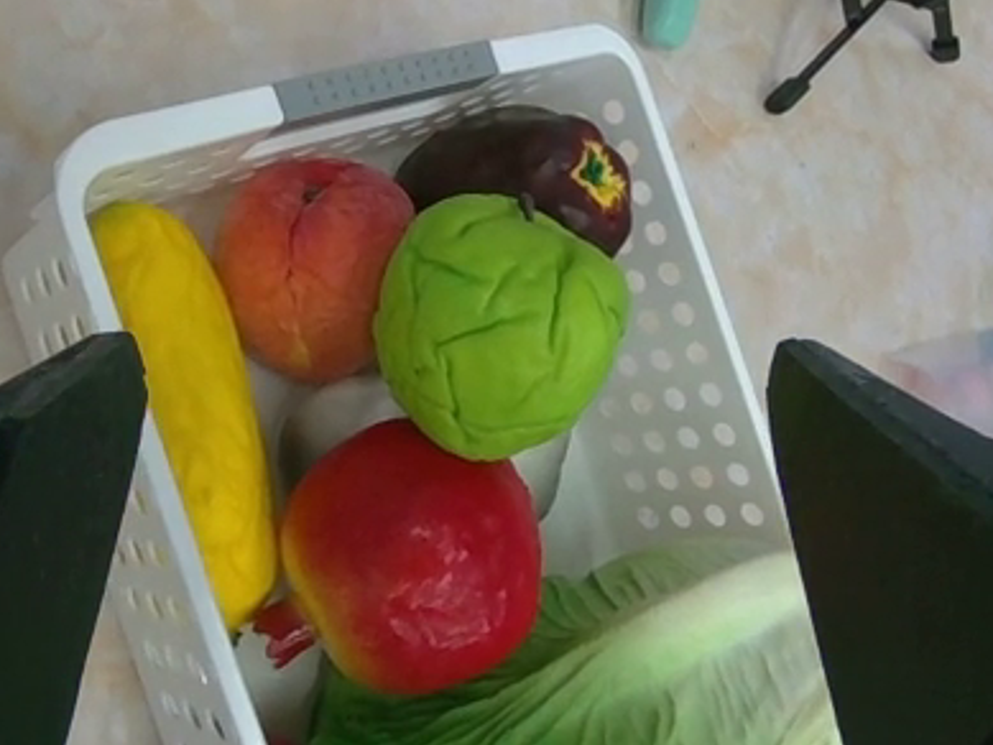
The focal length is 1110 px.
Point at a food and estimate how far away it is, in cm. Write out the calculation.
Pixel: (320, 213)
Opposite edges: (274, 368), (333, 162)
Apparent span = sqrt((333 - 274)^2 + (368 - 162)^2) = 214 px
True span ≈ 6.4 cm
Distance = focal length * true span / apparent span = 1110 * 6.4 / 214 = 33.2 cm
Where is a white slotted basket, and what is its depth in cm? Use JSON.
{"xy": [672, 465], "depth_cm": 40.6}
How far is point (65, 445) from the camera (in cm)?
12.0
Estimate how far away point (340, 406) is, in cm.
34.9
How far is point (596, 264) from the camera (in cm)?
29.1
